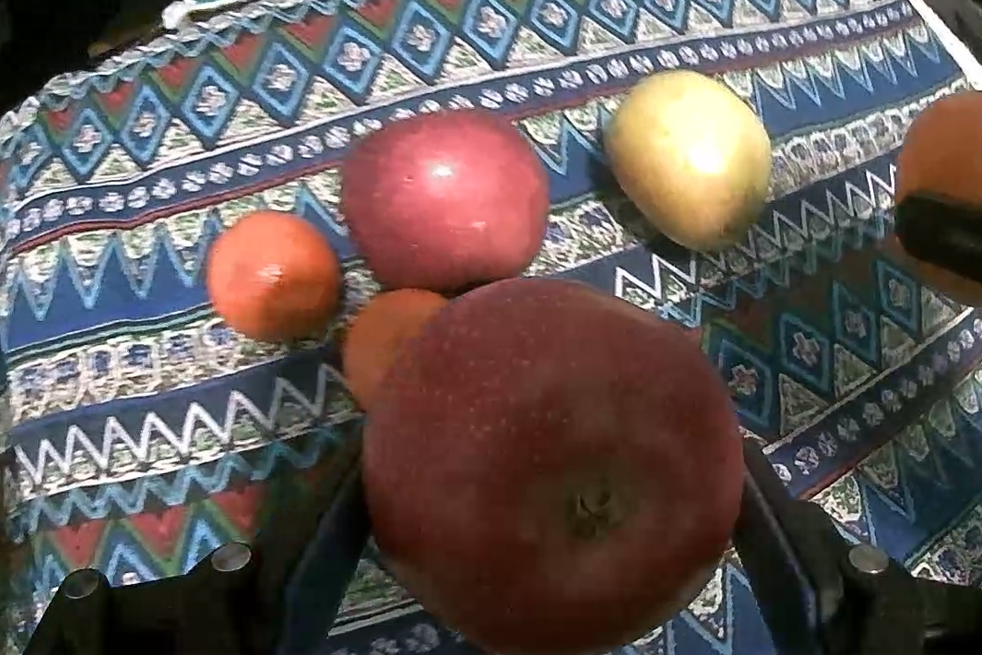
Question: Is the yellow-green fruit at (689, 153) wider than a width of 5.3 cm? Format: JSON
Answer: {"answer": true}

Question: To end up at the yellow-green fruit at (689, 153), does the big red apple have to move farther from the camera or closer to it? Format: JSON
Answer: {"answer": "farther"}

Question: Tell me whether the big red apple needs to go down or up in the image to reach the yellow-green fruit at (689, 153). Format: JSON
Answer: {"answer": "up"}

